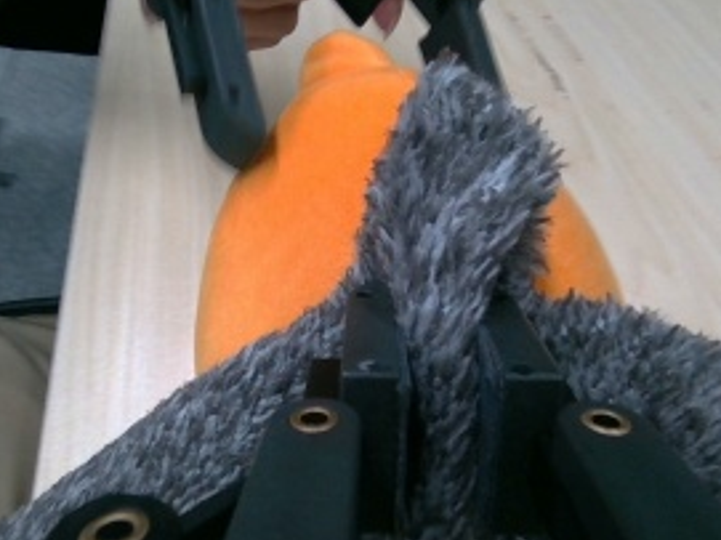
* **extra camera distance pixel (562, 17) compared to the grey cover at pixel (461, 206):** 305 millimetres
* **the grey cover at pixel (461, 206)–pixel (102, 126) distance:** 267 millimetres
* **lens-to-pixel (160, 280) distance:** 239 millimetres
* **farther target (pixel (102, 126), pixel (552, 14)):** pixel (552, 14)
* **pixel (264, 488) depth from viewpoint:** 56 millimetres
